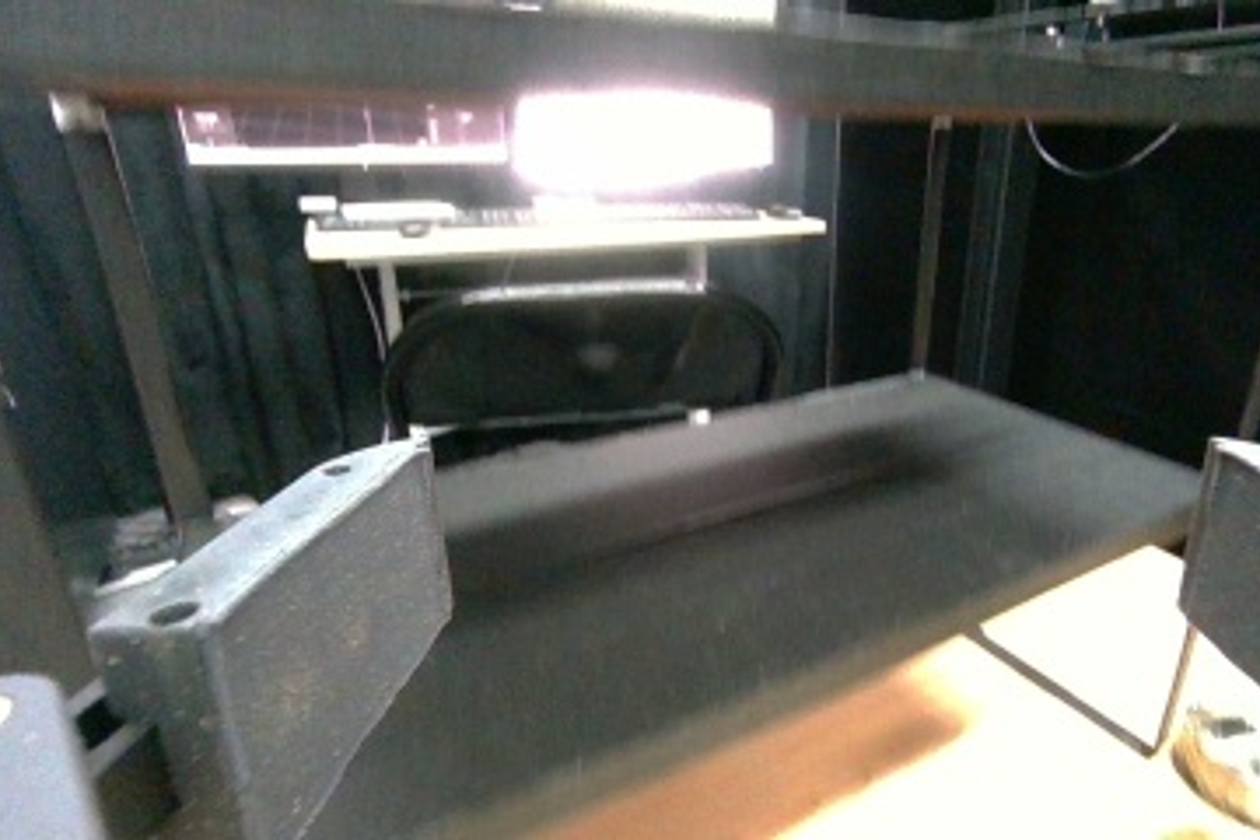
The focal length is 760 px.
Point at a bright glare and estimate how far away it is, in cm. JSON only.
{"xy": [617, 141], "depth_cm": 194.6}
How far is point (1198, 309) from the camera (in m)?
1.21
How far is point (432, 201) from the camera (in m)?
1.87
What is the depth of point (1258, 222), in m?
1.12
